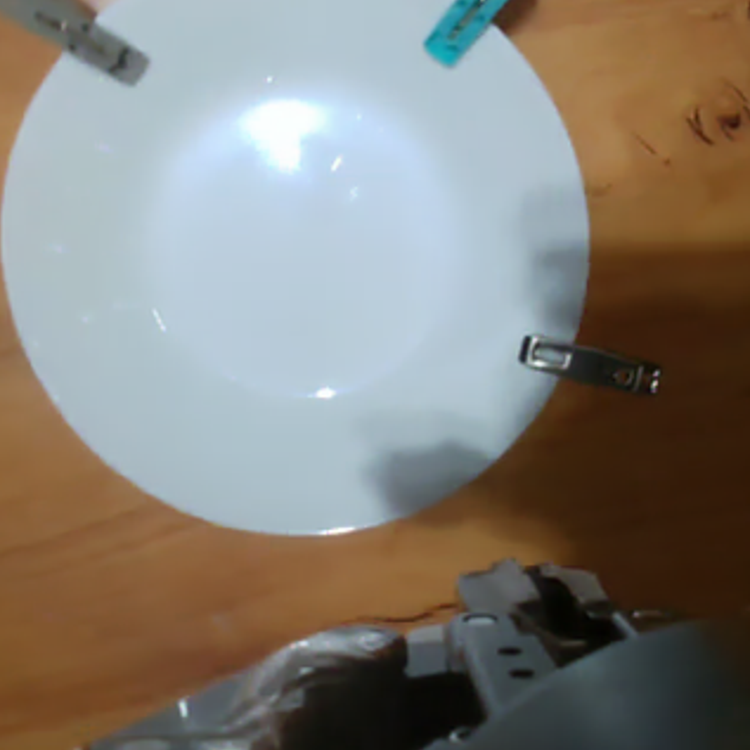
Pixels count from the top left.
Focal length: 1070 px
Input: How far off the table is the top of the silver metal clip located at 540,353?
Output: 5.3 cm
